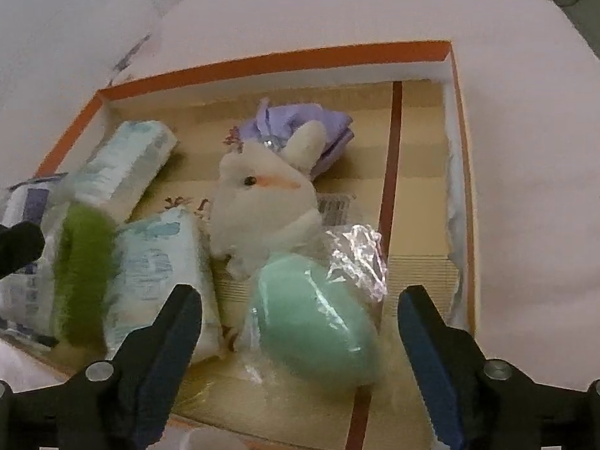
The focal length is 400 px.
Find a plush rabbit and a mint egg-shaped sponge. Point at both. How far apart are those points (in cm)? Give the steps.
Plush rabbit: at (265, 206), depth ≈ 16.1 cm
Mint egg-shaped sponge: at (316, 327), depth ≈ 12.4 cm
Offset across the image ≈ 4.3 cm
Depth offset = 16.1 − 12.4 = 3.7 cm
Straight-line distance = √(offset across the image² + depth offset²) = √(4.3² + 3.7²) = 5.7 cm
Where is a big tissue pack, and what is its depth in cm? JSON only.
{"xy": [132, 162], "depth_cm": 23.0}
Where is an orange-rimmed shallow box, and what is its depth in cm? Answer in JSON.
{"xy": [284, 60], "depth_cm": 26.1}
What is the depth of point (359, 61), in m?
0.249
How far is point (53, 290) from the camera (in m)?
0.195
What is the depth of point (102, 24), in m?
0.470
